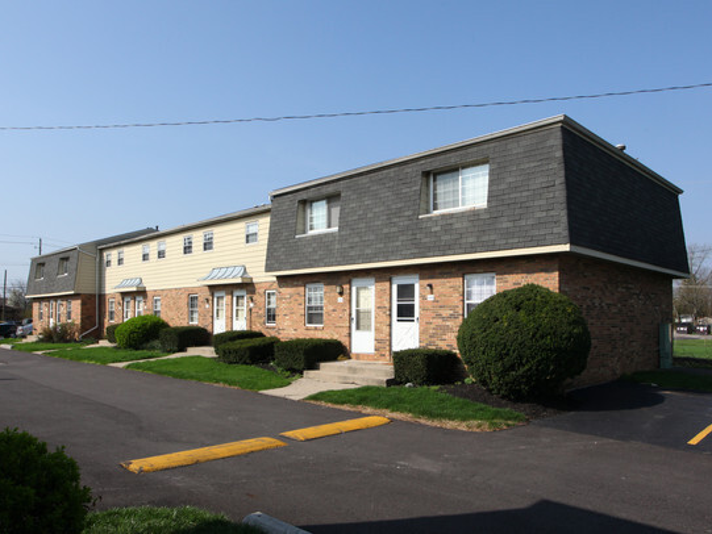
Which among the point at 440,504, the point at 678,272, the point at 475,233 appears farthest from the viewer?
the point at 678,272

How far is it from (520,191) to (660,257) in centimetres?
600

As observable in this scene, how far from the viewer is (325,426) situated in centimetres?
928

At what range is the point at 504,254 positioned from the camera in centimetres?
1199

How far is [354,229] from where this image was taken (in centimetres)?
1586

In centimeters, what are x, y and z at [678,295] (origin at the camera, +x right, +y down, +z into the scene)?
(3643, 320, 6132)

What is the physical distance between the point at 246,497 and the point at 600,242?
9.87 metres

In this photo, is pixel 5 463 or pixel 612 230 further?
pixel 612 230

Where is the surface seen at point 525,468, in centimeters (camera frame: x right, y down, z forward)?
(216, 258, 691)

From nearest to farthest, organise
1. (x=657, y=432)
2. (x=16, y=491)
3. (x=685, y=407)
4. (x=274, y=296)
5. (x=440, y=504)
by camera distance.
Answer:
(x=16, y=491)
(x=440, y=504)
(x=657, y=432)
(x=685, y=407)
(x=274, y=296)

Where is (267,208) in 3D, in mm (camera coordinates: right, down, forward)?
(-3413, -2265, 20901)

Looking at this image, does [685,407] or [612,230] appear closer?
[685,407]

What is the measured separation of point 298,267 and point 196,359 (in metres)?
5.29

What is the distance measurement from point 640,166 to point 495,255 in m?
6.25

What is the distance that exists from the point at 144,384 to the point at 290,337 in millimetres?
5017

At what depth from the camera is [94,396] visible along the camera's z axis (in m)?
12.5

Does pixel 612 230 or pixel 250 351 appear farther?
pixel 250 351

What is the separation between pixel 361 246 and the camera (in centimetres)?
1545

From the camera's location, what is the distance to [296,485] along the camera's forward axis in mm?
6117

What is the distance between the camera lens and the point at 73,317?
33798mm

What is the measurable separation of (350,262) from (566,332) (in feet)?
22.9

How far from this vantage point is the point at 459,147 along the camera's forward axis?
13634mm

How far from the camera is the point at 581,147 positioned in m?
12.5
